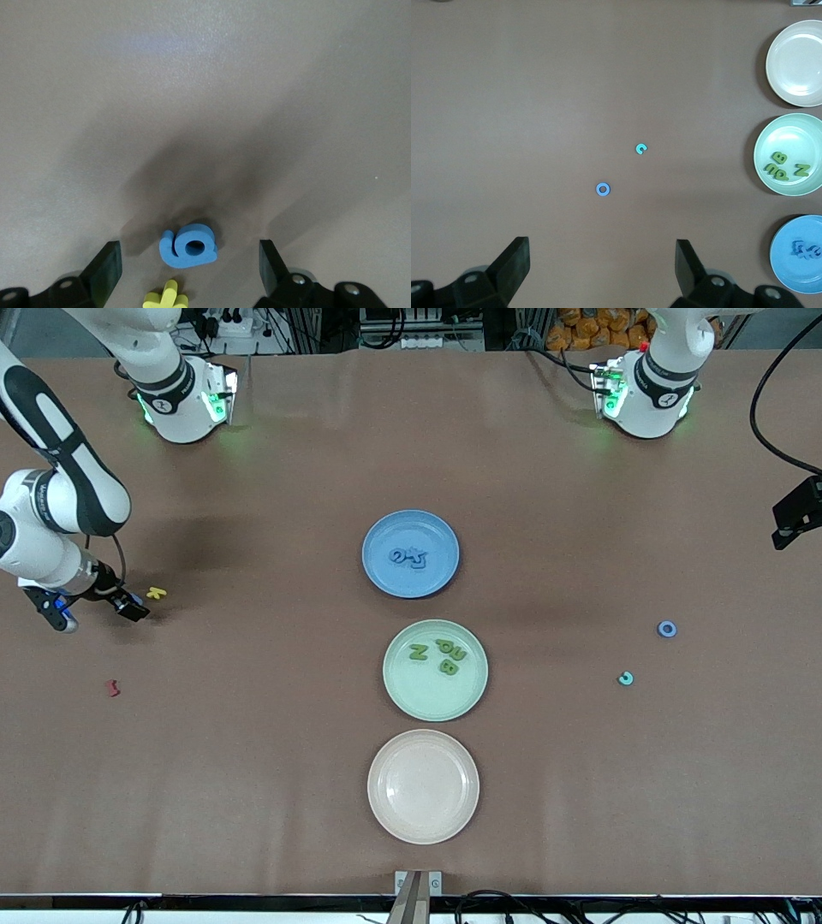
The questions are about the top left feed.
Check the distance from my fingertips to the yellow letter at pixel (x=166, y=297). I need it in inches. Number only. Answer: 1.4
